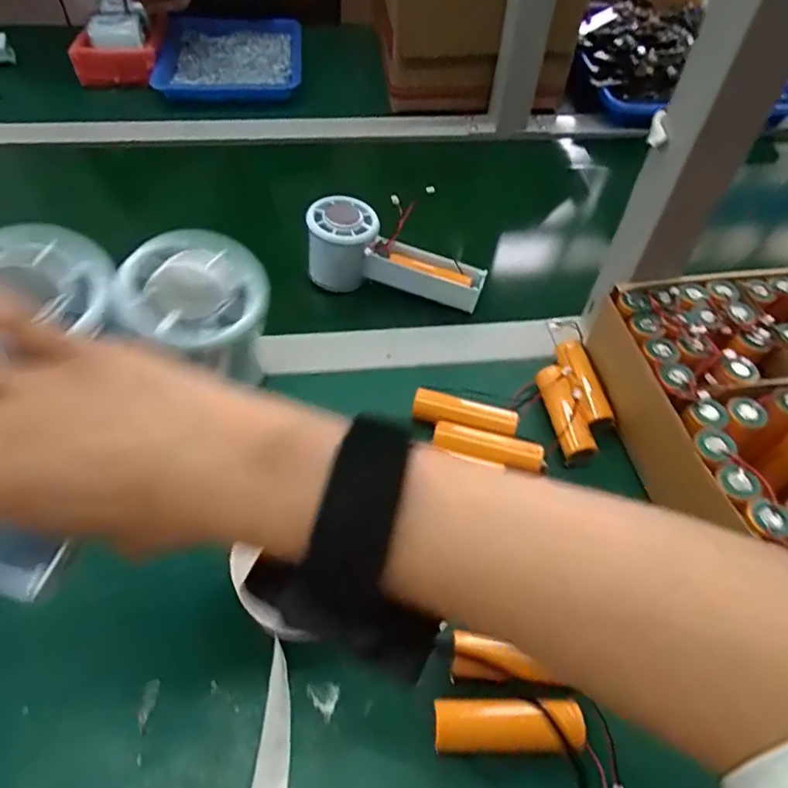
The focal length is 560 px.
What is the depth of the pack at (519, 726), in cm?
27.6
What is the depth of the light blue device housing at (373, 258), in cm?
46.1
